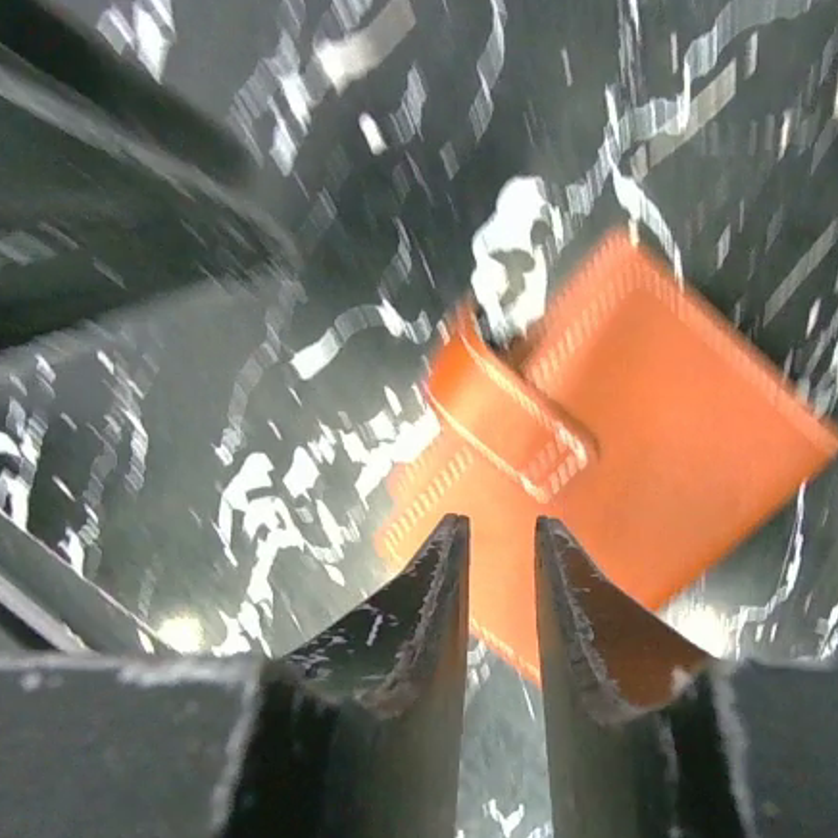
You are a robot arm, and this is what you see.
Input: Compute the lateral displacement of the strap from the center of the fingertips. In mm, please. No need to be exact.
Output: left 6 millimeters
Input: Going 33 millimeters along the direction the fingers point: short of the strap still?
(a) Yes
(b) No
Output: a
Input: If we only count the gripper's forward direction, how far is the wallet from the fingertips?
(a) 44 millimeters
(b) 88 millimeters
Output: a
